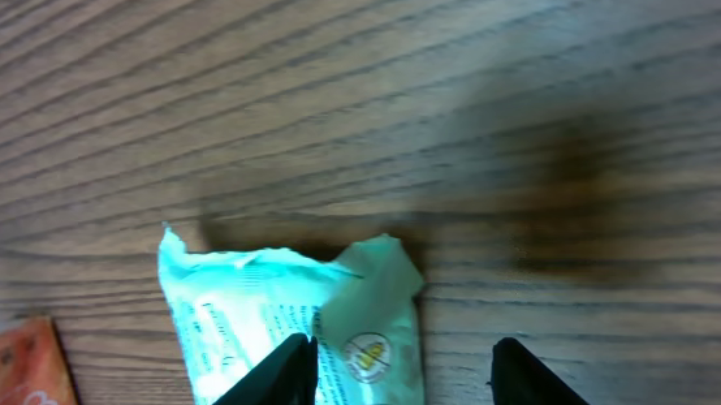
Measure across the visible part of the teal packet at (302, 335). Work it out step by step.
True size: about 7.2 cm
Opposite edges: (177, 331), (417, 339)
Size in pixels = sqrt((417 - 177)^2 + (339 - 331)^2) = 240 px
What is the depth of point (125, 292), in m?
0.157
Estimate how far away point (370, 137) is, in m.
0.121
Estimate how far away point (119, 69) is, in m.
0.139
